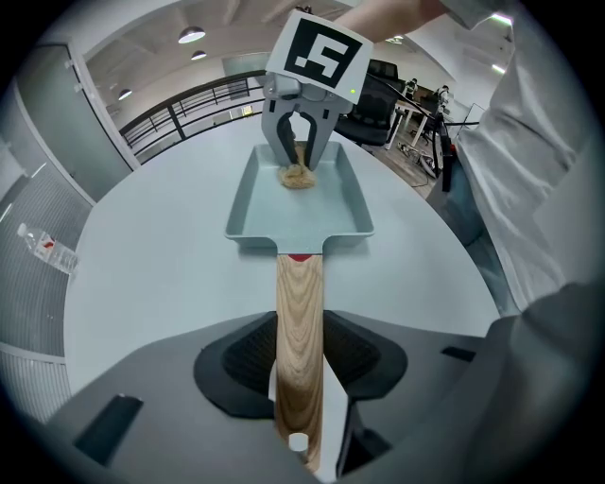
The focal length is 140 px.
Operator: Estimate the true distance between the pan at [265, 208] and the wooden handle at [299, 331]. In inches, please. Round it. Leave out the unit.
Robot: 6
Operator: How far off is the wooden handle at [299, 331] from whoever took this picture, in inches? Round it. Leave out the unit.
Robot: 4
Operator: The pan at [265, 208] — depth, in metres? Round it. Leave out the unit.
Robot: 0.20
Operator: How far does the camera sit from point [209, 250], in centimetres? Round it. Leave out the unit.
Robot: 17
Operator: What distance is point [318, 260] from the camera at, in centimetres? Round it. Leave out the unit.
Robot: 12
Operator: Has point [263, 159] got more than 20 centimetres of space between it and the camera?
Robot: Yes.
